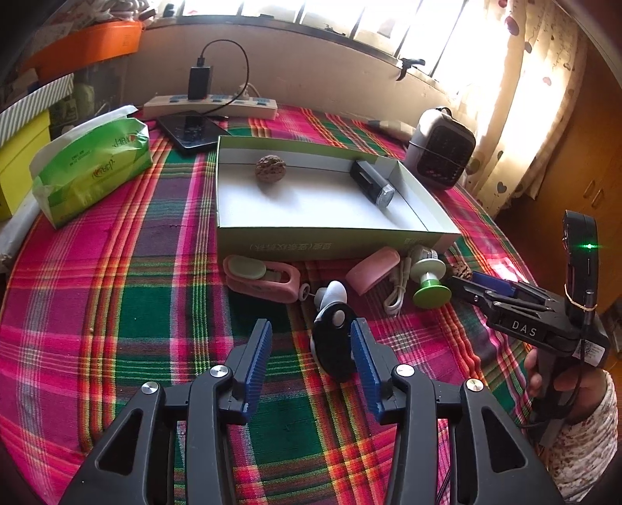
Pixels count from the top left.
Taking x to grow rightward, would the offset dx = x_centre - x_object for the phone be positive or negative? Positive.
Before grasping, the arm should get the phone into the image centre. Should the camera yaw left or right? Left.
